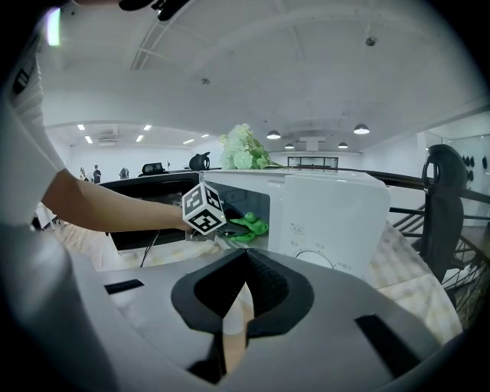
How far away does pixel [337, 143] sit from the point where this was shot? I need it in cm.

Its depth is about 493.7 cm.

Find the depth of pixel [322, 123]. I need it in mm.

Its depth is about 4354 mm.

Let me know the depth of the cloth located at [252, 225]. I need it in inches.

It's roughly 13.1 in from the lens.

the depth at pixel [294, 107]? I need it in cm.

Its depth is about 365.1 cm.

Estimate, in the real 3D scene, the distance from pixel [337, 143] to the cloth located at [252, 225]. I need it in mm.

It comes to 7209 mm.

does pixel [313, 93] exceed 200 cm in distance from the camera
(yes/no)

yes

